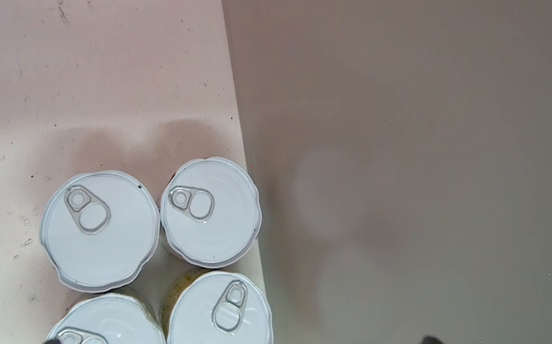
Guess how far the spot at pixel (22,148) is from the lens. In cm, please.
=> The depth is 27.9 cm.
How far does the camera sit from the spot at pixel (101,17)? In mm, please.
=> The depth is 320 mm.
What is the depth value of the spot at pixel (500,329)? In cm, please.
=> The camera is 13.9 cm from the spot at pixel (500,329).
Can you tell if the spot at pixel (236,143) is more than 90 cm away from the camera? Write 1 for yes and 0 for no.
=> 0
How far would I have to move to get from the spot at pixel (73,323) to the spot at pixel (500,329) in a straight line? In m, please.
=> About 0.223 m.
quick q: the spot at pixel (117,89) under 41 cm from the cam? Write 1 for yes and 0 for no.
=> 1
